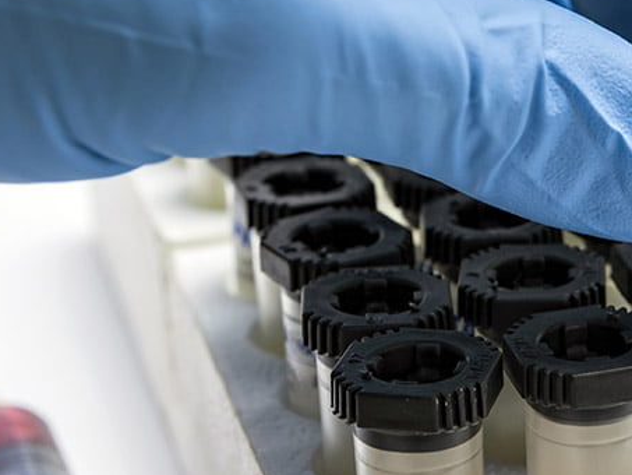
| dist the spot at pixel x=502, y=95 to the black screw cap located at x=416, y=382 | 4cm. |
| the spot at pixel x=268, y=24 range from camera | 24cm. |
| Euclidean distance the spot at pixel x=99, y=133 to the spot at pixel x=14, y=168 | 1cm. |
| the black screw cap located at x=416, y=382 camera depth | 27cm. |
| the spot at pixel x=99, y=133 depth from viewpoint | 25cm. |
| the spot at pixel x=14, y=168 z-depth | 25cm. |
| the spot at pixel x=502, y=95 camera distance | 26cm. |
